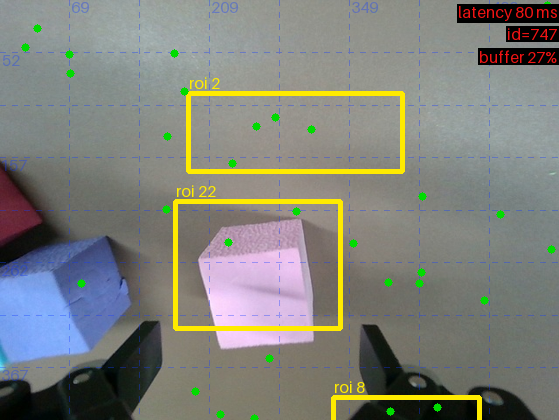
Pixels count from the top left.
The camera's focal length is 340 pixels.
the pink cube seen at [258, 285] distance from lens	0.20 m.
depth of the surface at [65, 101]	0.24 m.
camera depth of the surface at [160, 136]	0.24 m.
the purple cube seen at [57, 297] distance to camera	0.21 m.
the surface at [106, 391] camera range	0.10 m.
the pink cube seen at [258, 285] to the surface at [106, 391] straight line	0.11 m.
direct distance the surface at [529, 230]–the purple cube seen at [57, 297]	0.32 m.
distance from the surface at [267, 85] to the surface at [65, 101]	0.14 m.
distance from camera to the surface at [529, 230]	0.24 m.
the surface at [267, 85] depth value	0.22 m.
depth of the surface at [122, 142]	0.24 m.
